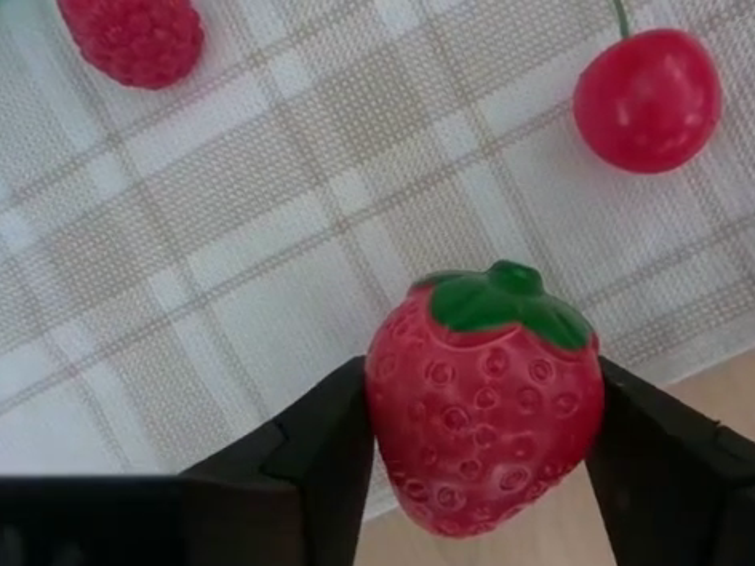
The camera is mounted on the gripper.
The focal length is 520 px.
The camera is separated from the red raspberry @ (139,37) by 10 centimetres.
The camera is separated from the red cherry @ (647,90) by 9 centimetres.
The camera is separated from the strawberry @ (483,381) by 8 centimetres.
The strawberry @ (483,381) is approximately 4 centimetres in width.
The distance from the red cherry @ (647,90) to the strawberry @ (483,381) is 6 centimetres.
